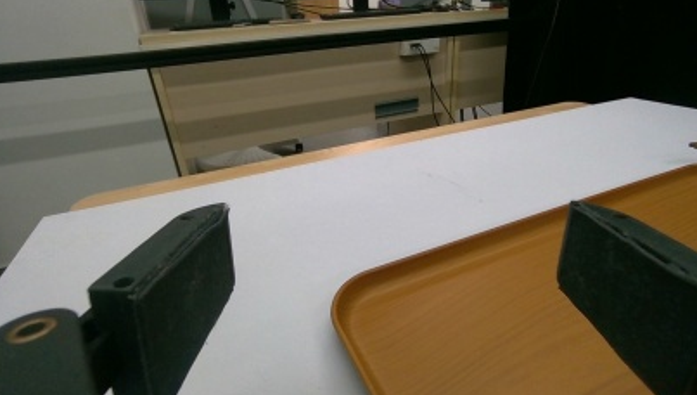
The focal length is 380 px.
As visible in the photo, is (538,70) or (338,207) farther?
(538,70)

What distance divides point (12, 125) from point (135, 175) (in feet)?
1.096

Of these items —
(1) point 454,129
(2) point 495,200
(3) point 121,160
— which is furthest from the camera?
(3) point 121,160

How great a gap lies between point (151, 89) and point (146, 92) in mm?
19

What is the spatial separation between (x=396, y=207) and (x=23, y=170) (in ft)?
4.285

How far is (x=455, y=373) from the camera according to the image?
17.0cm

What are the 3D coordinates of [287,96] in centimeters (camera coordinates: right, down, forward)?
(-22.2, -37.2, 138.1)

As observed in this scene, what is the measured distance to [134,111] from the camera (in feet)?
3.906

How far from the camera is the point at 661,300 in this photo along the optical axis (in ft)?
0.225

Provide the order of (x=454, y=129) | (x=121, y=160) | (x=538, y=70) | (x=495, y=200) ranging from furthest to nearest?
(x=538, y=70)
(x=121, y=160)
(x=454, y=129)
(x=495, y=200)

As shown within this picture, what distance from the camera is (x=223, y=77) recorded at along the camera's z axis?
4.171 ft

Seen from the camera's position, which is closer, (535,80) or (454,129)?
(454,129)

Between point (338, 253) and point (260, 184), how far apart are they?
0.505 feet

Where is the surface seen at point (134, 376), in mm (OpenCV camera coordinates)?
(-35, 29, 62)

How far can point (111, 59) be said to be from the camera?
89.2cm

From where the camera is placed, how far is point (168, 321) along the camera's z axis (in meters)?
0.067

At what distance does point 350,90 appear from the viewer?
1458mm

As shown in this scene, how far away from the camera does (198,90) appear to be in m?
1.261

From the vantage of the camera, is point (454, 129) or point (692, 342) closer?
point (692, 342)

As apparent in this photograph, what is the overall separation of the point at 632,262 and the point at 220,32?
4.455 ft

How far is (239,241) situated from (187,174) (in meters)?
1.167

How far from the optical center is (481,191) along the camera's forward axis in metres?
0.337

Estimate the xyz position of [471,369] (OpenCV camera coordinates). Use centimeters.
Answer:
(5.7, 8.0, 17.2)
